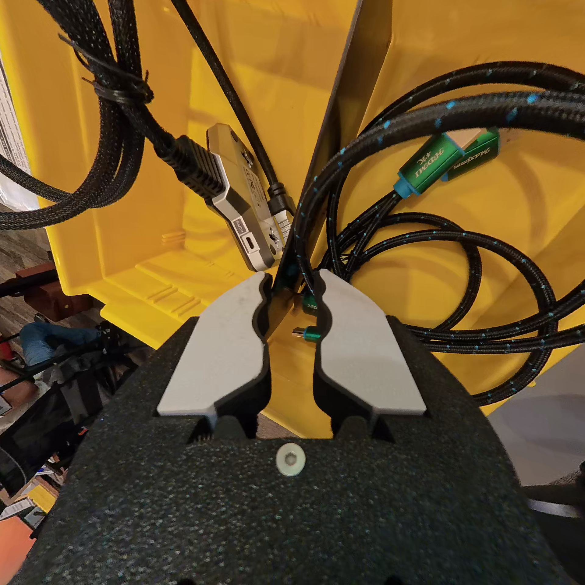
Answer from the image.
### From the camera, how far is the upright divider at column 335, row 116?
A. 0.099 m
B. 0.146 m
A. 0.099 m

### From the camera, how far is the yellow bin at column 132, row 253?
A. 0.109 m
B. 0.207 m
B. 0.207 m

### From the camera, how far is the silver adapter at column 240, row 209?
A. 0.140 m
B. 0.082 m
A. 0.140 m

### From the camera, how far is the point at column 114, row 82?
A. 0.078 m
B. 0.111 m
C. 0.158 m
A. 0.078 m

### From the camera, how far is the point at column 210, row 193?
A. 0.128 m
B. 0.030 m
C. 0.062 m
A. 0.128 m

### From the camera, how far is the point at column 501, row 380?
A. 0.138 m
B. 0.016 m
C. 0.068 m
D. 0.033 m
A. 0.138 m

